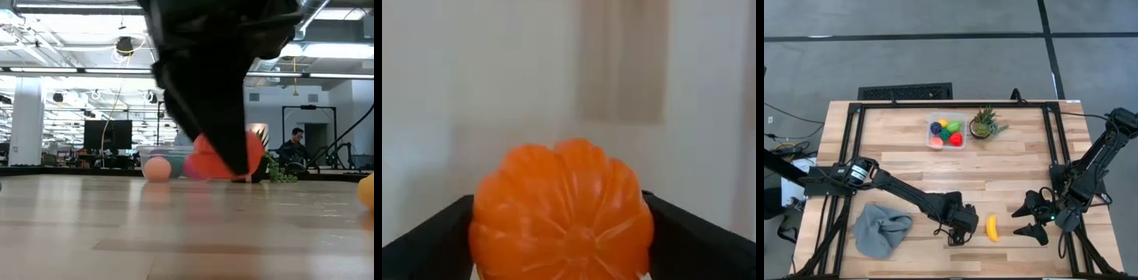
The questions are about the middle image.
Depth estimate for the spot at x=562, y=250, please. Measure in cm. 7.8 centimeters
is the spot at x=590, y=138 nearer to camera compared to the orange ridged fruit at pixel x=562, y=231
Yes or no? no
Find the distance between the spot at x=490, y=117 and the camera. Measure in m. 0.130 meters
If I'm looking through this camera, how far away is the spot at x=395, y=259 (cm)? 5.9 centimeters
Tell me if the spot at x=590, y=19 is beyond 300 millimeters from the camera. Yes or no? no
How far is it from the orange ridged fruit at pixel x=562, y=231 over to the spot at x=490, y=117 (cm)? 6.8 centimeters
